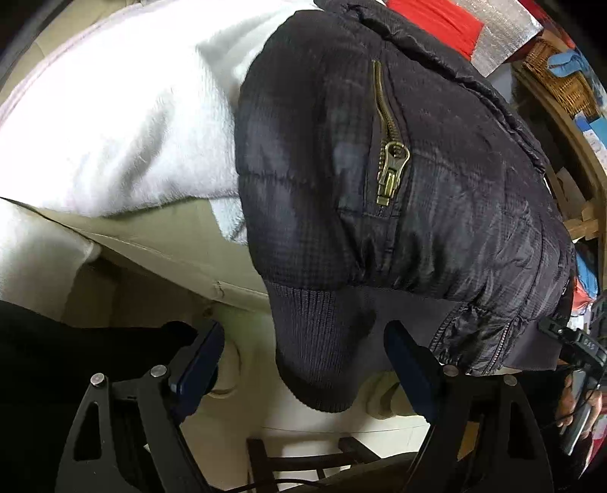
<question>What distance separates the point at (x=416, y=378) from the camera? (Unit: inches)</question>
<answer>2.7in</answer>
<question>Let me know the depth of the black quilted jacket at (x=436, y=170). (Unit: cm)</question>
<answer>8.9cm</answer>
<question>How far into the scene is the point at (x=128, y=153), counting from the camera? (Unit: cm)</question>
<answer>8.1cm</answer>
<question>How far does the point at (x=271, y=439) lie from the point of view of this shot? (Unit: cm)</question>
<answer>45.4cm</answer>
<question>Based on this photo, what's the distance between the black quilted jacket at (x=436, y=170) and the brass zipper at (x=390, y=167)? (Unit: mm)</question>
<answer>25mm</answer>
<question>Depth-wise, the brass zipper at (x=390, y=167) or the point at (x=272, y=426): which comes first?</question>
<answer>the brass zipper at (x=390, y=167)</answer>
